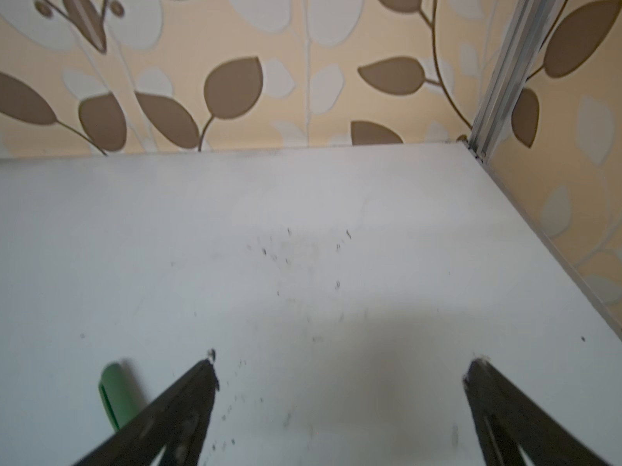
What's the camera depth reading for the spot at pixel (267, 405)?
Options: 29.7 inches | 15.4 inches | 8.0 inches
8.0 inches
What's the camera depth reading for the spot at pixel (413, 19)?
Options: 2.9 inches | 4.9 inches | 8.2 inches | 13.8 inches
13.8 inches
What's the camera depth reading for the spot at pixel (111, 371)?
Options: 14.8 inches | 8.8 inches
8.8 inches
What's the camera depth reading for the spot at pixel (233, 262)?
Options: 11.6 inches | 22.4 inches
11.6 inches
